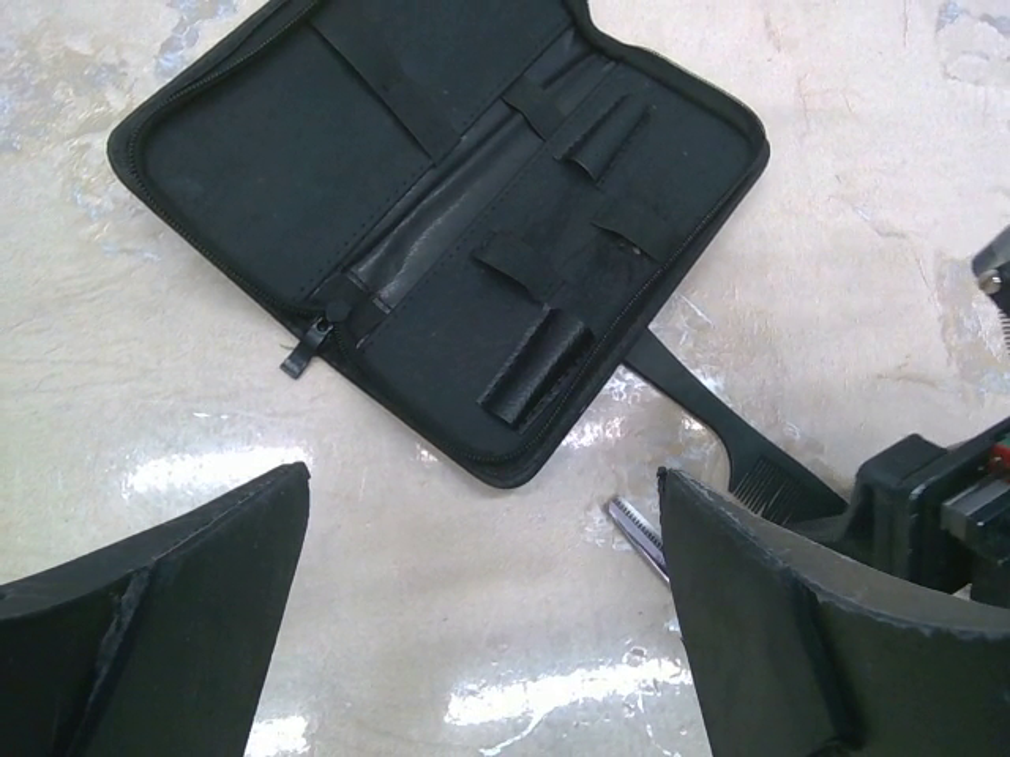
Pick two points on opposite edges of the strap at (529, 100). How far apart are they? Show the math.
Actual span ~ 2.9 cm
Endpoints: (513, 84), (556, 126)
Span in pixels = sqrt((556 - 513)**2 + (126 - 84)**2) = 60 px
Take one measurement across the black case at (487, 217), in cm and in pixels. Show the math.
Actual span ~ 20.0 cm
Endpoints: (237, 32), (641, 332)
Span in pixels = sqrt((641 - 237)**2 + (332 - 32)**2) = 503 px
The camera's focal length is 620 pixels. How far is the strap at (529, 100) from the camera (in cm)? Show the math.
Distance = focal length * actual span / span in pixels = 620 * 2.9 / 60 = 30.0 cm
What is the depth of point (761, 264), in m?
0.307
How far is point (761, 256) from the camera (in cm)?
30.8
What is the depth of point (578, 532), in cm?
26.3
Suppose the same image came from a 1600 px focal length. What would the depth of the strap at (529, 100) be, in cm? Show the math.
Distance = focal length * actual span / span in pixels = 1600 * 2.9 / 60 = 77.3 cm
